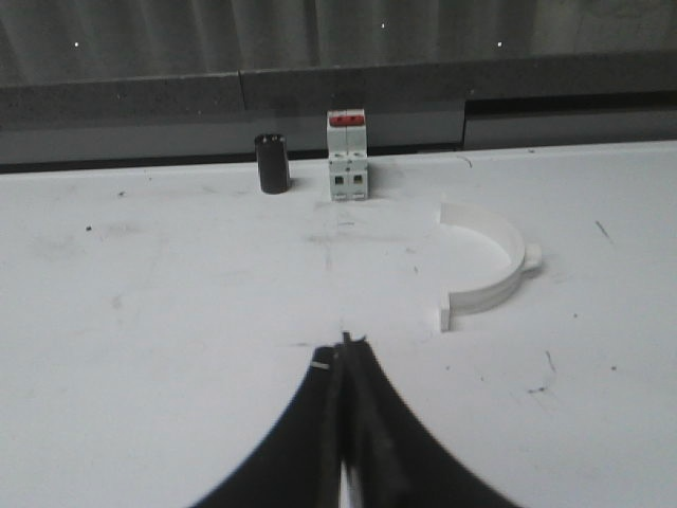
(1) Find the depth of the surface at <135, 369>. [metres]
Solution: about 0.331 metres
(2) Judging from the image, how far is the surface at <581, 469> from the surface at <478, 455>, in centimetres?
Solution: about 4.9 centimetres
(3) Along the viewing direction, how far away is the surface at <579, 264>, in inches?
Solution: about 15.6 inches
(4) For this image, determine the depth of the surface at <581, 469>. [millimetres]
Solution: about 260 millimetres
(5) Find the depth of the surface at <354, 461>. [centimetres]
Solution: about 8.5 centimetres
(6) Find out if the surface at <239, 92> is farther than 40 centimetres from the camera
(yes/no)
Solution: yes
